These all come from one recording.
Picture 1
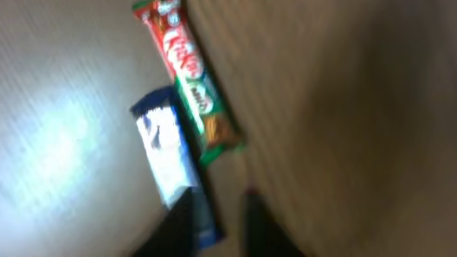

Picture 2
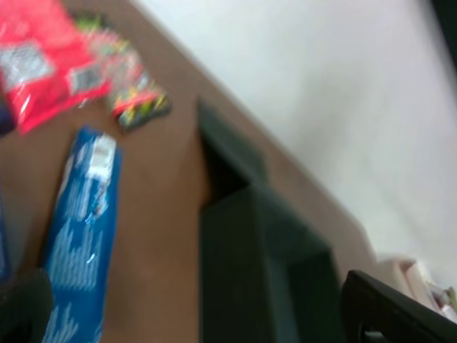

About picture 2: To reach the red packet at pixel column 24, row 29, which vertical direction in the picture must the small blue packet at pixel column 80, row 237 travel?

up

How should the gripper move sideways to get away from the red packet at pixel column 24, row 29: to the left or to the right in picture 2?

right

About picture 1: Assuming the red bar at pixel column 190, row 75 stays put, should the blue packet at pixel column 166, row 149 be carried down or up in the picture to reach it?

up

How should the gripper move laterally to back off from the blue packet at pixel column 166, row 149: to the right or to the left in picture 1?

right

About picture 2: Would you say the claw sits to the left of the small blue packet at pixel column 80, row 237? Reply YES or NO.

NO.

